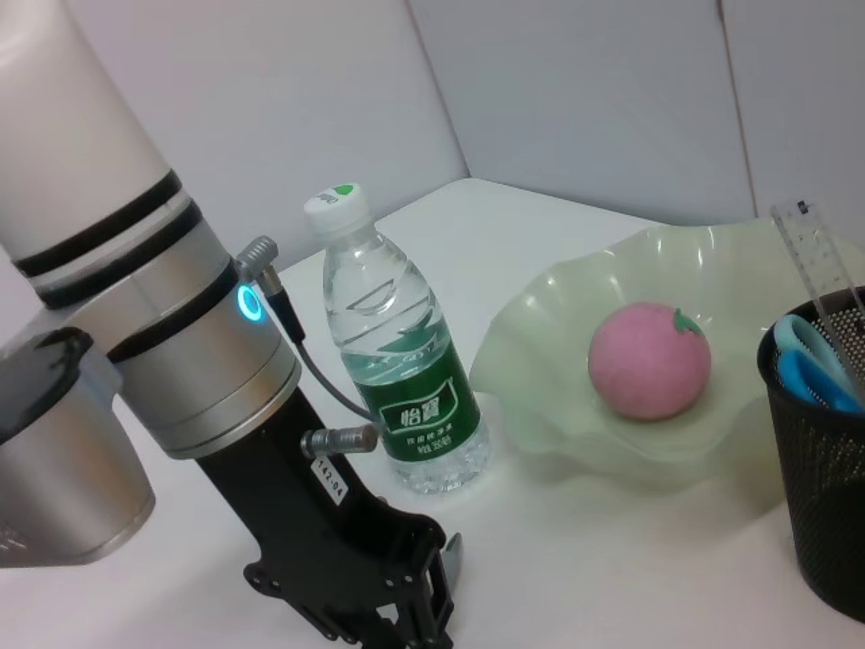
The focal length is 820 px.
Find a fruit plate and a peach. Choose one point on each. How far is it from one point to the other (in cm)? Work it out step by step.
Fruit plate: at (541, 352), depth ~ 49.3 cm
Peach: at (649, 360), depth ~ 42.4 cm
Offset across the image ~ 4.7 cm
Depth offset = 49.3 - 42.4 = 6.9 cm
Distance = sqrt(offset across the image**2 + depth offset**2) = sqrt(4.7**2 + 6.9**2) = 8.3 cm
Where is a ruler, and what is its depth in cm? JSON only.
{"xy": [810, 249], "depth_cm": 31.0}
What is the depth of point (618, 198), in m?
0.703
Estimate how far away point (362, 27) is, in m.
0.826
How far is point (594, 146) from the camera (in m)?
0.693
